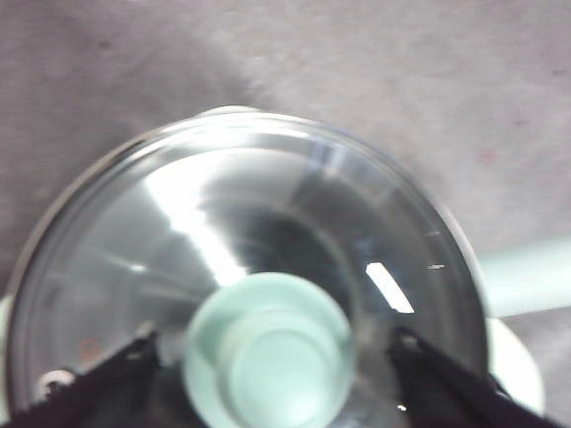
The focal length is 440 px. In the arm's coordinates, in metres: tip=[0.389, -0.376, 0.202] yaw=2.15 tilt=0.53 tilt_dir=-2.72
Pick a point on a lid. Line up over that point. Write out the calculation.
Lid: at (274, 245)
Spot straight below the gripper: (279, 343)
Offset right in the image ≈ 0.001 m
Offset up in the image ≈ 0.031 m
Image right, in the arm's axes = (cos(yaw), sin(yaw)) = (cos(2.15), sin(2.15)) = (-0.547, 0.837)
Image up, in the arm's axes = (-sin(yaw), cos(yaw)) = (-0.837, -0.547)
Move = offset right * image right + offset up * image up = 0.001 * (-0.547, 0.837) + 0.031 * (-0.837, -0.547) = (-0.026, -0.016) m
Goal = tip + move = (0.389, -0.376) + (-0.026, -0.016) = (0.363, -0.392) m
Distance to move = sqrt((-0.026)^2 + (-0.016)^2) = 0.031 m
Lined up before moving (within 0.02 m)? 0.031 >= 0.02, so no
